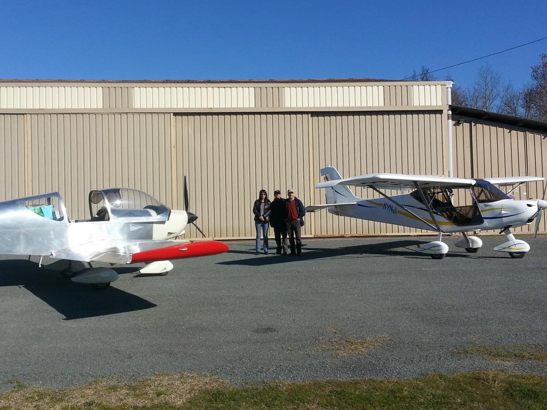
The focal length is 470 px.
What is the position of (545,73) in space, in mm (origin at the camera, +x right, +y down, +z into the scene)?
(24049, -11664, 41646)

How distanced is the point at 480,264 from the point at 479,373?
22.5ft

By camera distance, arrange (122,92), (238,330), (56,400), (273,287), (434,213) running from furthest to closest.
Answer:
(122,92), (434,213), (273,287), (238,330), (56,400)

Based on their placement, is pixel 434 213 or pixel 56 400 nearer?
pixel 56 400

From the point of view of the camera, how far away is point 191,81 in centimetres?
1949

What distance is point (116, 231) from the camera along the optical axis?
8915 mm

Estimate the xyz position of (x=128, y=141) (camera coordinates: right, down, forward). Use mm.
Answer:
(-5158, -2260, 16690)

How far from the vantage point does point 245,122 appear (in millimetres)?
17172

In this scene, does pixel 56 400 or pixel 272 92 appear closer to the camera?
pixel 56 400

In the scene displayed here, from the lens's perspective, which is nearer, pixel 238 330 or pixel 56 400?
pixel 56 400

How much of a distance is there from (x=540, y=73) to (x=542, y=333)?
44.0 metres

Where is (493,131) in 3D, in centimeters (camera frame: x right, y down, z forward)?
(844, -282, 1801)

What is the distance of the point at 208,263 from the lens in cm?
1176

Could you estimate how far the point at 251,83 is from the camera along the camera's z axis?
1830cm

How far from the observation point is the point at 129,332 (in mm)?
6106

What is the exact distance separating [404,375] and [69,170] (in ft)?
49.2

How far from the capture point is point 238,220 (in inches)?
667

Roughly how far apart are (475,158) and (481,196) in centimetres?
694

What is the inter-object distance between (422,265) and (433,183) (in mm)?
2193

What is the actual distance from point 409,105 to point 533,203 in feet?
23.8

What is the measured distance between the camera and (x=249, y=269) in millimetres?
10617

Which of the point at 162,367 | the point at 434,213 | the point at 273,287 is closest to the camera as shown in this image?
the point at 162,367

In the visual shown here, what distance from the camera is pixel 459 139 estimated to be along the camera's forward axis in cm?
1803
